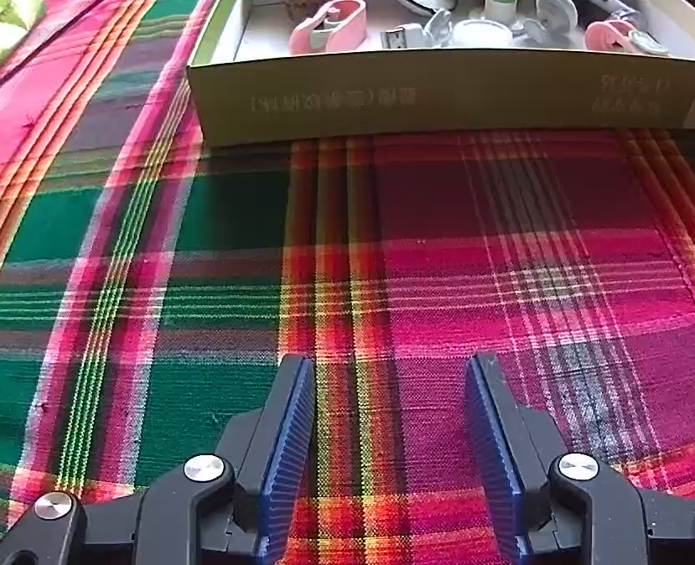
What's the distance from my viewpoint to point (216, 86)? (Unit: m)
Answer:
Roughly 0.166 meters.
How far into the scene is point (352, 154), counting from the camera? (Unit: m)
Answer:
Roughly 0.184 meters.
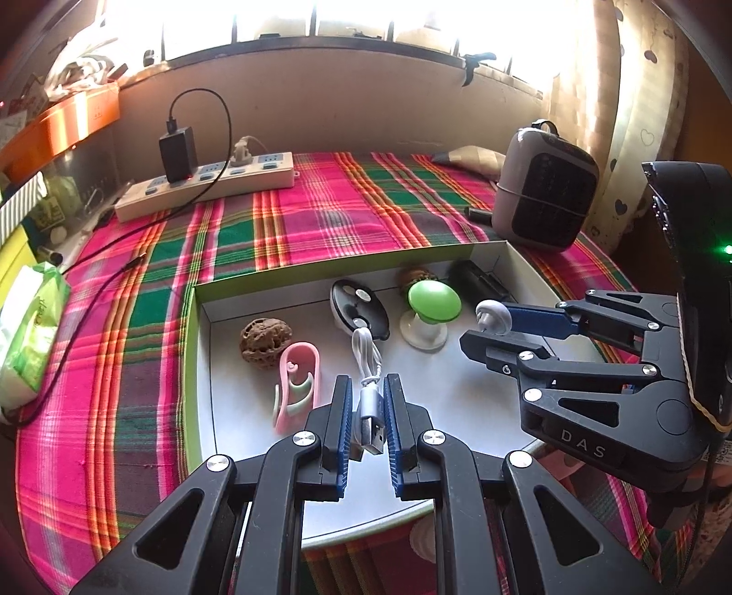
What's the distance from my viewpoint to point (577, 486)? (Unit: m)
Answer:
Roughly 0.117 meters.
How far into the scene is point (232, 336), counting from the camera? (Unit: m)
Answer:
Roughly 0.167 meters.
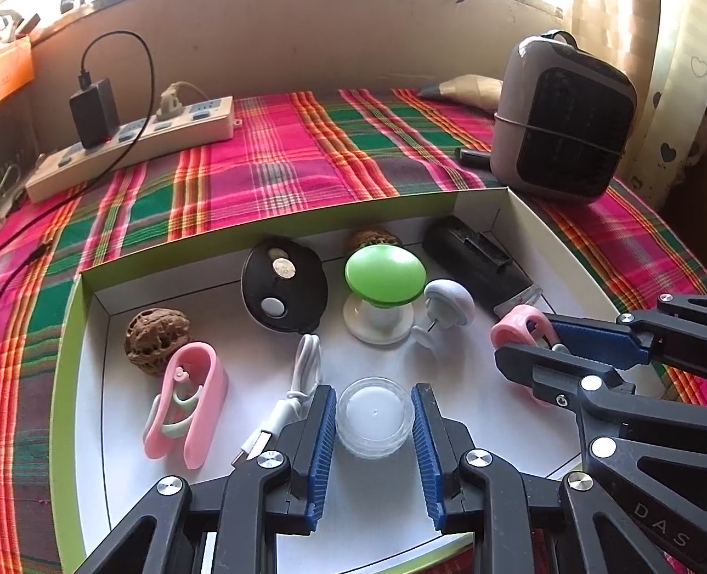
What's the distance from my viewpoint to point (488, 202)? (Unit: m)
Answer:
Roughly 0.185 meters.
How far into the scene is point (253, 165), counting from the camera? (Unit: m)
Answer:
Roughly 0.243 meters.
